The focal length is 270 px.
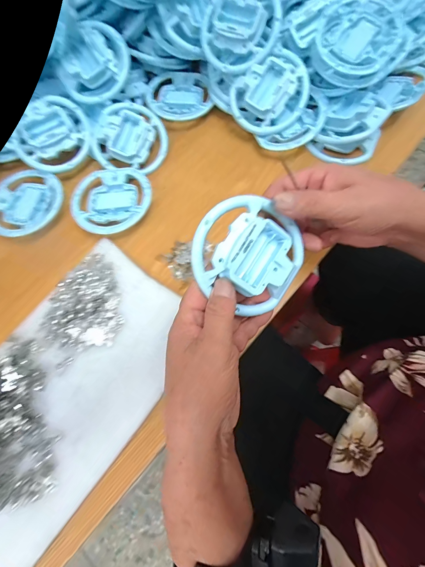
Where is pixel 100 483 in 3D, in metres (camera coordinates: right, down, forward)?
(-0.109, 0.195, 0.260)

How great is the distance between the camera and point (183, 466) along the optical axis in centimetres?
17.5

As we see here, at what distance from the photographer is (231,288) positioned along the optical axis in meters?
0.219

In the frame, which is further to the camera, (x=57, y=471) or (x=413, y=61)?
(x=413, y=61)

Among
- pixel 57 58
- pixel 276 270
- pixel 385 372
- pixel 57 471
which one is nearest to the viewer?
pixel 276 270

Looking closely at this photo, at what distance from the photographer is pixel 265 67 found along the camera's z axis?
34.5 centimetres

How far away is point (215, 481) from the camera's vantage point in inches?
7.14

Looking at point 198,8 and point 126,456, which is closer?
point 126,456

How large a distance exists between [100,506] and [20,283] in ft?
0.907

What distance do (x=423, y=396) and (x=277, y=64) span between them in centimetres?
41.0

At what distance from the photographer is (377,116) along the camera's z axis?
347mm

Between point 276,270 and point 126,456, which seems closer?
point 276,270

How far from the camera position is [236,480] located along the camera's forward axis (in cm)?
20.0

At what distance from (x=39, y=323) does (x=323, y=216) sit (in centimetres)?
32.9

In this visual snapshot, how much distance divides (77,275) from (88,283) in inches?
0.77

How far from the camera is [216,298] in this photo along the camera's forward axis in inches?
8.40

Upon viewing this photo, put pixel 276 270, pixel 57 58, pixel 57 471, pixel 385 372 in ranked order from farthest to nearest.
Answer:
pixel 57 58 > pixel 385 372 > pixel 57 471 > pixel 276 270

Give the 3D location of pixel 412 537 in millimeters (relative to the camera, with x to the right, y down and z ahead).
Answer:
(118, 150, 157)

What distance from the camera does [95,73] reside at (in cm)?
36.1

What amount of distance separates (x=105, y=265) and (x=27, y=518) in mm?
259

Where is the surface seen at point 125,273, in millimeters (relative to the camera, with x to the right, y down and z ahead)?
(-107, -12, 329)

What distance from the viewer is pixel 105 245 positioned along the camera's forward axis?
345mm
